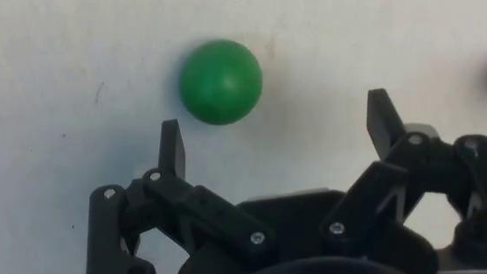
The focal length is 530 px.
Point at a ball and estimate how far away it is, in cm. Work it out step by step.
Position in the image: (222, 82)
Opposite edges: (220, 39), (220, 124)
Apparent size = 124 - 39 = 85 px
True size ≈ 4.2 cm
Distance = focal length · true size / apparent size = 530 · 4.2 / 85 = 26.2 cm
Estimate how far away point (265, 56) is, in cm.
29.3
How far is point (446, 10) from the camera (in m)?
0.287
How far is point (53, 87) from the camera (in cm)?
29.3
